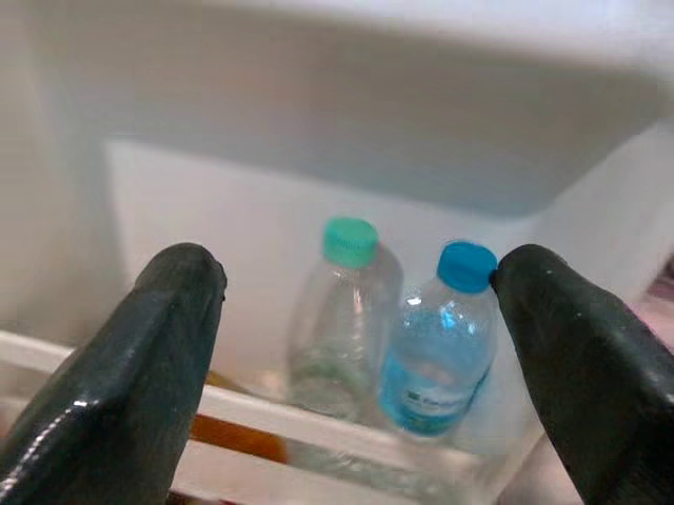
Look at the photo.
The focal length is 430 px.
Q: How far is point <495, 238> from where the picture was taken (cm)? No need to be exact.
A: 25
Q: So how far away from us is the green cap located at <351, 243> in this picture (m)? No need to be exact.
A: 0.23
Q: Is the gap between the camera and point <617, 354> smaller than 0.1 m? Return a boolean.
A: True
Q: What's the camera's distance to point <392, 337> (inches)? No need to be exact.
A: 9
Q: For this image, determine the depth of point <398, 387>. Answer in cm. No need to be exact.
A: 23
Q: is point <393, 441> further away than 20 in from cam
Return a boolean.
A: False
